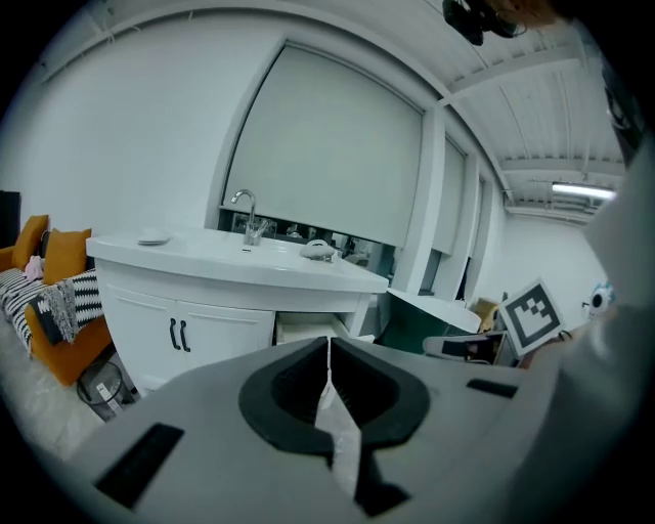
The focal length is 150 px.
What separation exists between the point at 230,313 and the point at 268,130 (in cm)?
115.3

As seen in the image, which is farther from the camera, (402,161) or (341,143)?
(402,161)

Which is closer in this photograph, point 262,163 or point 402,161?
point 262,163

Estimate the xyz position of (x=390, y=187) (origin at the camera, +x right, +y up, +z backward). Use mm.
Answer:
(569, 668, -1257)

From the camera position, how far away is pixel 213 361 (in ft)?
1.358

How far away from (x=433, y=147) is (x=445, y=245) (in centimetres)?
120.6

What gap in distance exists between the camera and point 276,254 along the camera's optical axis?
0.680m

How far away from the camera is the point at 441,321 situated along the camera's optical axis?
2.070 ft

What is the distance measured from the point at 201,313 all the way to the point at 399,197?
5.263 ft

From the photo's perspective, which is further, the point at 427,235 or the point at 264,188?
the point at 427,235

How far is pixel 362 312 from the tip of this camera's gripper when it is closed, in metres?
0.503

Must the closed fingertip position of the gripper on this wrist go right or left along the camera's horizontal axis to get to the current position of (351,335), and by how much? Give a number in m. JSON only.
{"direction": "right", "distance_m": 0.089}

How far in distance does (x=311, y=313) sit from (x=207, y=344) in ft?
1.329

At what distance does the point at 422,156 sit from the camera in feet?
4.227

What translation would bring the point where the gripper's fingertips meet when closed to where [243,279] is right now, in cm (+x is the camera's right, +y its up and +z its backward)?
(-22.3, 0.7, -25.6)

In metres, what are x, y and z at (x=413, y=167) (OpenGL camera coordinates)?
(0.878, 0.958, -1.301)

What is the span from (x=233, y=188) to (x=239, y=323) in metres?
0.873

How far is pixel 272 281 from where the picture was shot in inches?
15.55

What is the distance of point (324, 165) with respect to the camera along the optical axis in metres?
1.028

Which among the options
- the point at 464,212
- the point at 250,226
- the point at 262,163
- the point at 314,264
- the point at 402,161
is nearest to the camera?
the point at 314,264

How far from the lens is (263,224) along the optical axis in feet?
2.329

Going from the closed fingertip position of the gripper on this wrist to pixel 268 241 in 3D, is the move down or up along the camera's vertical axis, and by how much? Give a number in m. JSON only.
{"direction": "up", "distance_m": 0.171}

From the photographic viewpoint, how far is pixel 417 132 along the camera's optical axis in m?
1.233

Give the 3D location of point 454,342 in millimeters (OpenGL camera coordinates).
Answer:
(165, -104, -152)

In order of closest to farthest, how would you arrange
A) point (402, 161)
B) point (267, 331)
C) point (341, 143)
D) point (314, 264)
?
point (267, 331), point (314, 264), point (341, 143), point (402, 161)

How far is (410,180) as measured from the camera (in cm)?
131.9

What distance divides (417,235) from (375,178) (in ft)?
2.170
